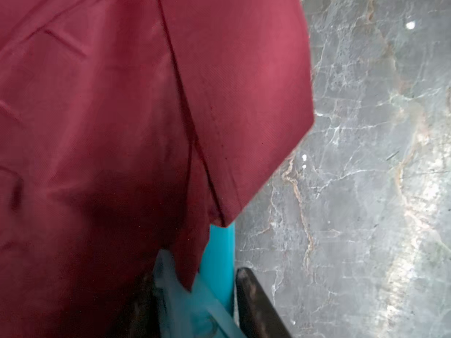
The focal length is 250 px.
Query: From the jaws, how far left or right is the pale teal pin at pixel (x=181, y=308)?
Result: left 0.4 cm
